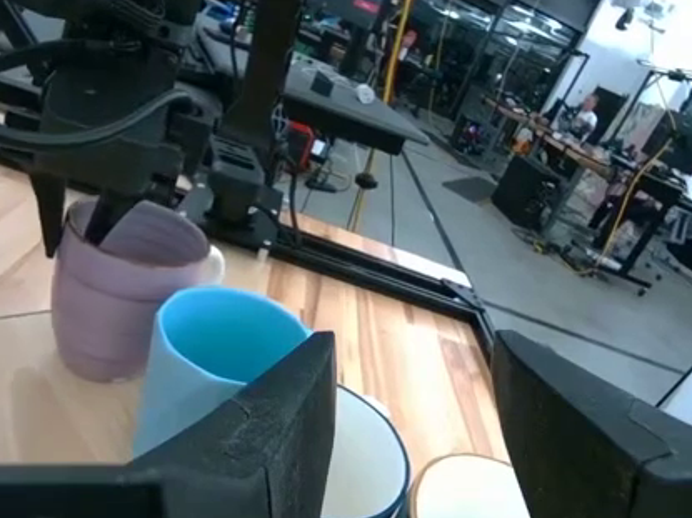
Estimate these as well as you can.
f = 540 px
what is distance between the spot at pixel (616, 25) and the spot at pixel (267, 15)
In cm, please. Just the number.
590

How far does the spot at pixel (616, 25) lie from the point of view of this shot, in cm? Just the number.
528

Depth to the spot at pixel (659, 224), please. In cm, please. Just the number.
433

